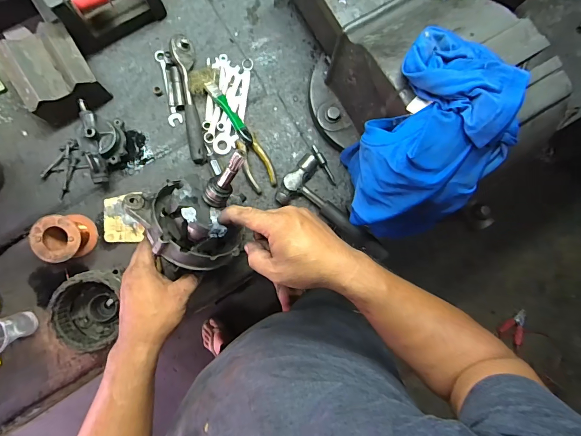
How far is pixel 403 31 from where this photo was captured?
447 mm

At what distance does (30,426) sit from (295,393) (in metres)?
1.679

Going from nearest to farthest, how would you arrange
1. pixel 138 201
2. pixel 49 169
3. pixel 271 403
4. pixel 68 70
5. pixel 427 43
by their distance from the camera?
pixel 271 403, pixel 427 43, pixel 138 201, pixel 68 70, pixel 49 169

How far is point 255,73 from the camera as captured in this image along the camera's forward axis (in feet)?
2.224

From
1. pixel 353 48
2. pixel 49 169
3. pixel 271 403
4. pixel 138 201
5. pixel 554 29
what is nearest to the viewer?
pixel 271 403

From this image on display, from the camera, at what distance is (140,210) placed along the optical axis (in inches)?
16.44

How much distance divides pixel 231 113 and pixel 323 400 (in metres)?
0.515

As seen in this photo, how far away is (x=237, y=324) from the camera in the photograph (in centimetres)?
148.6

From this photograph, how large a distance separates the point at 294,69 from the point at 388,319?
0.534m

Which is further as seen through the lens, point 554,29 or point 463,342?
point 554,29

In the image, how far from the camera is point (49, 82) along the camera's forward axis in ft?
1.846

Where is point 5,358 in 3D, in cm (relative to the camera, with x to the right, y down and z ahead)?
(-52.6, 25.9, 60.5)

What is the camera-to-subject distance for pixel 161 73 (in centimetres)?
65.6

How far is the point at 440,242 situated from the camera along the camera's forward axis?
66.40 inches

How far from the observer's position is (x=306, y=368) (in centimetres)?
37.1

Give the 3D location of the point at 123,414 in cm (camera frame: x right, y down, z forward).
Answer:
(-19.2, 22.5, 37.8)

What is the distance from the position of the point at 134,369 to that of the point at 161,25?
2.089 ft

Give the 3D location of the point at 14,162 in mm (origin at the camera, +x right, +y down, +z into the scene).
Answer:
(-526, -106, 625)

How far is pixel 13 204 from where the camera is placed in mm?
620

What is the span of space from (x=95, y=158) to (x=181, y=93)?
0.652 feet

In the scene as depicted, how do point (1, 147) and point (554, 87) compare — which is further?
point (1, 147)

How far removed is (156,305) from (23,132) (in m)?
0.484

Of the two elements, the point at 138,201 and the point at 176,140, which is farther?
the point at 176,140
